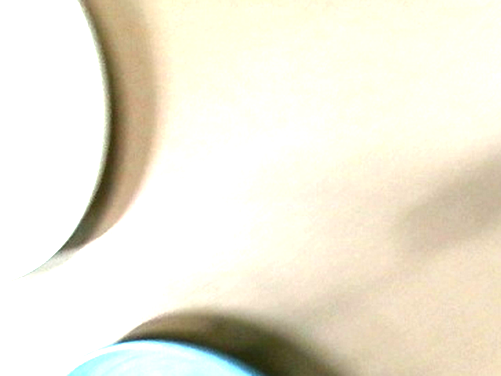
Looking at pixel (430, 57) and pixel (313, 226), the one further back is pixel (313, 226).
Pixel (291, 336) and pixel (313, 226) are 2.4 in apart.
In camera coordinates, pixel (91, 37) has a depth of 10.9 in.
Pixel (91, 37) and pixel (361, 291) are 7.2 in apart.
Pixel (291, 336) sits 10.6 in from the camera.
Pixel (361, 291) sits 9.8 in from the camera.
